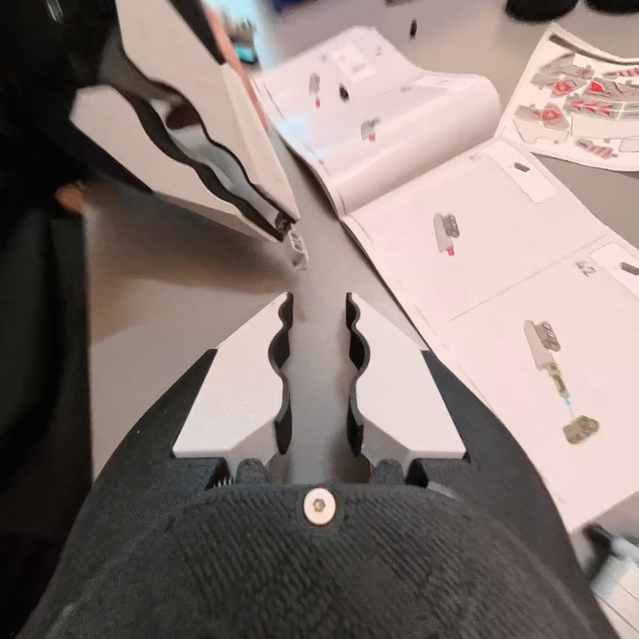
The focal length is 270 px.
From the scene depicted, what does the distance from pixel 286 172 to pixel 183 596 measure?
232 millimetres

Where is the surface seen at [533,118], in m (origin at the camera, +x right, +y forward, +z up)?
(0.154, 0.192, 0.144)

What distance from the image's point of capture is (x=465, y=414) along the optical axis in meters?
0.071

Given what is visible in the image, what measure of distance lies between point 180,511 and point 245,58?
14.35 inches

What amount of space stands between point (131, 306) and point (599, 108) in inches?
13.96

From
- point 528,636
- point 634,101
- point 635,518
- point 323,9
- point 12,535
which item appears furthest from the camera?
point 323,9

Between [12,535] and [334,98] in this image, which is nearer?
[12,535]

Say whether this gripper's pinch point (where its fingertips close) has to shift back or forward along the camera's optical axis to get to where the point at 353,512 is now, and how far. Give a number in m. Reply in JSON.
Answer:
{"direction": "back", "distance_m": 0.104}

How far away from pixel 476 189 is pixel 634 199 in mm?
88

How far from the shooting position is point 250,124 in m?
0.115

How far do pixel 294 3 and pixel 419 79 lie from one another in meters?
0.206

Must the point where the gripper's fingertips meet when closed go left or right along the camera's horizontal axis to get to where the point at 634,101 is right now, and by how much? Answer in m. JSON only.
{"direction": "right", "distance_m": 0.213}

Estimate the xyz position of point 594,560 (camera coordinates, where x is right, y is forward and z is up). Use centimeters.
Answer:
(11.1, 10.8, -9.8)

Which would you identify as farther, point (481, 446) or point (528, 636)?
point (481, 446)

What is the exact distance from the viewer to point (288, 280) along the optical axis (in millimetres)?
178

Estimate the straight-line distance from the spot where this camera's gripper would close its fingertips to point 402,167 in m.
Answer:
0.109

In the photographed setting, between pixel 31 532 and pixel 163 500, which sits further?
pixel 31 532

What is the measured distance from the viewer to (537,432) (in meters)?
0.127

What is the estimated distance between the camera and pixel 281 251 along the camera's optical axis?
0.613 feet

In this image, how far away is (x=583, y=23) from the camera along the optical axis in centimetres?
21.7

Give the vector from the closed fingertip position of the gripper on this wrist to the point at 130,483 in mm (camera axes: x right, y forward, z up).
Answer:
(-40, -96, -49)

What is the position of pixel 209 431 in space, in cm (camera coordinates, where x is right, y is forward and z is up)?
(-2.7, 6.7, -2.8)

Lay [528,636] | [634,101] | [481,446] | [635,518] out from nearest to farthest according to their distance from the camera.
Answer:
[528,636], [481,446], [635,518], [634,101]

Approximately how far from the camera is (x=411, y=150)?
0.179m

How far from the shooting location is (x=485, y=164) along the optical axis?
178mm

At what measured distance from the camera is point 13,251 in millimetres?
205

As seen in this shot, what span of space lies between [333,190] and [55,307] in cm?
22.6
